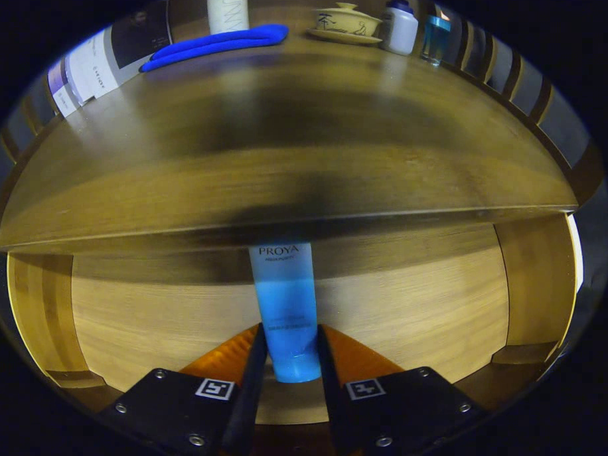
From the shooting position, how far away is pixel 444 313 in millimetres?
140

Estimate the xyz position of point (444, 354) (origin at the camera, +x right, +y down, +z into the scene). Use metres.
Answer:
(0.125, 0.123, 0.126)

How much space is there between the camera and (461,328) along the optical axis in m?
0.135

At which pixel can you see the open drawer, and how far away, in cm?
[158, 322], 12.5 cm

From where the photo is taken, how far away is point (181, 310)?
0.428 feet

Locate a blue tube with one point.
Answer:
[285,302]

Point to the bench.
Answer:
(285, 156)

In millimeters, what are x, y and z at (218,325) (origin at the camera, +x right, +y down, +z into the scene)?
(-59, 78, 129)

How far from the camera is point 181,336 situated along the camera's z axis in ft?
0.400

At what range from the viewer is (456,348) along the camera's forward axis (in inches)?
5.00

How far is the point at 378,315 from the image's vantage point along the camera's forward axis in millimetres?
138

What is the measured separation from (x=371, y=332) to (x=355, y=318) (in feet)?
0.061

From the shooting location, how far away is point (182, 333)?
12.3 centimetres

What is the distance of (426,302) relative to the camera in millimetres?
143

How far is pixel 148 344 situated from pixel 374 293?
0.184 m

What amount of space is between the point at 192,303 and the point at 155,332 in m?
0.047
